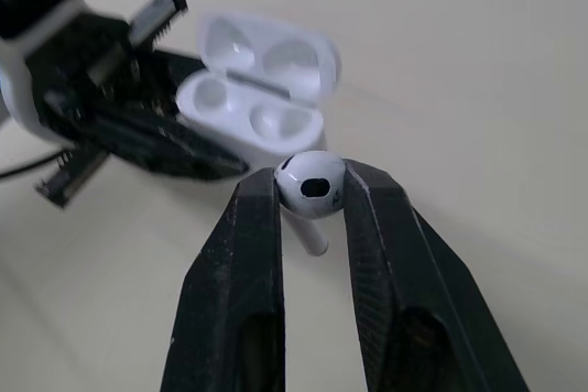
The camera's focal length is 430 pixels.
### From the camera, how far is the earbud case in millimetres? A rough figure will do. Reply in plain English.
The camera is 137 mm from the earbud case.

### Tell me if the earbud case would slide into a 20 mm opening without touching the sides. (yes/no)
No

